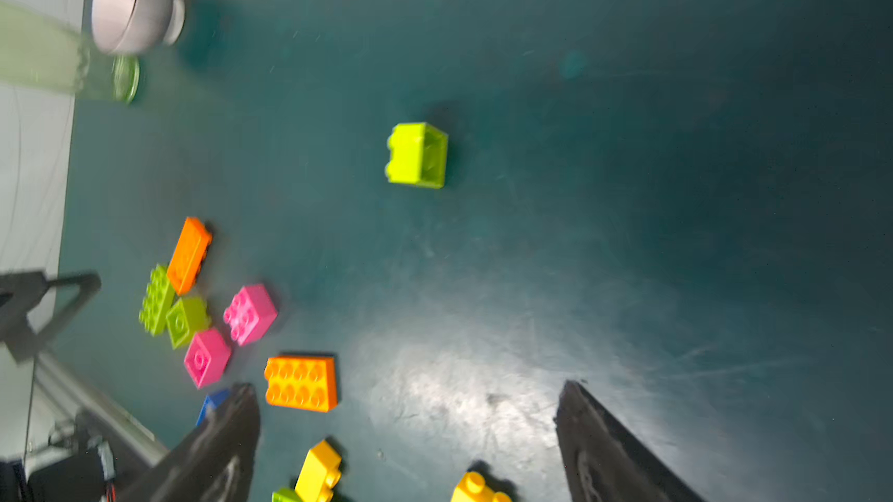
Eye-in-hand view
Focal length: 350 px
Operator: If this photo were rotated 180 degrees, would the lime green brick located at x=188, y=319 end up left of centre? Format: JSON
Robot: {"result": "no"}
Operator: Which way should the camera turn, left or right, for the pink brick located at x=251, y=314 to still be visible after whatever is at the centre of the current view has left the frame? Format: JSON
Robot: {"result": "left"}
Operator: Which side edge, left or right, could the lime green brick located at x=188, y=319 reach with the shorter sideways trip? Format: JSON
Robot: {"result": "left"}
